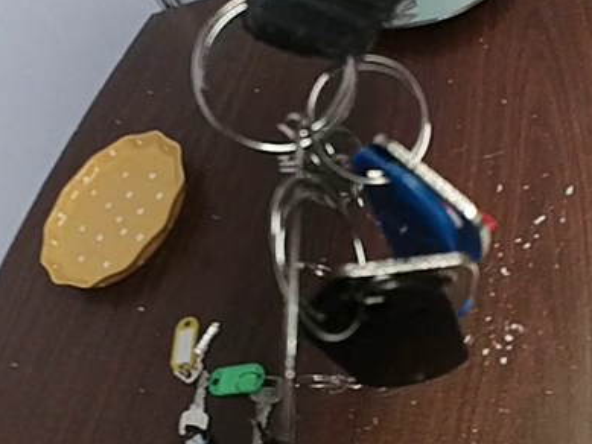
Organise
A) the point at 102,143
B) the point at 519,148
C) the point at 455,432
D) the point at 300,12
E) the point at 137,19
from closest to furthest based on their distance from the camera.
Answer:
the point at 300,12 < the point at 455,432 < the point at 519,148 < the point at 102,143 < the point at 137,19

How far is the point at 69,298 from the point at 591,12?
596 mm

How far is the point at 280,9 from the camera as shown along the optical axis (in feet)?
0.200

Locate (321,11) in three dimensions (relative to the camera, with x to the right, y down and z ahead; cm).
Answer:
(0.3, -2.7, 6.2)

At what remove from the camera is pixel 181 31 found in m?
0.718

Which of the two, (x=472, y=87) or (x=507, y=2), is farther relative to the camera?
(x=507, y=2)

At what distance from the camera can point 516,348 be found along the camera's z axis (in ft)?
0.958

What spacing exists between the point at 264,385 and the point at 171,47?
535 millimetres

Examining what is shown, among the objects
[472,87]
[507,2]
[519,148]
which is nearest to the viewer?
[519,148]

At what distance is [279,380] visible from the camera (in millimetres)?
345

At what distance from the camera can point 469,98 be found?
0.417 metres

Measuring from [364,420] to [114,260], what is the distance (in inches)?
11.44

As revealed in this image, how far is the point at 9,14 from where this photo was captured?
23.00 inches

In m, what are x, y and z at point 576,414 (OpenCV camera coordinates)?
(0.163, 0.113, 0.254)

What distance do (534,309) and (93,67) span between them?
69.3 cm

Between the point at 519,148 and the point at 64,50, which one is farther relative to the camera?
the point at 64,50

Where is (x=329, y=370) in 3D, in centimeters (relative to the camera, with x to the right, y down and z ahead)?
(2.3, 10.1, 33.8)

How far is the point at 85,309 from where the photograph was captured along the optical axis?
0.471m

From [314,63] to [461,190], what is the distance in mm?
243

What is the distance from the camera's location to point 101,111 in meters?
0.689

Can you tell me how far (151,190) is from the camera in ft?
1.683

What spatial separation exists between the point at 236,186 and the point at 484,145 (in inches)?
8.94

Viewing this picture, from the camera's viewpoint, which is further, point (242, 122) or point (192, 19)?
point (192, 19)
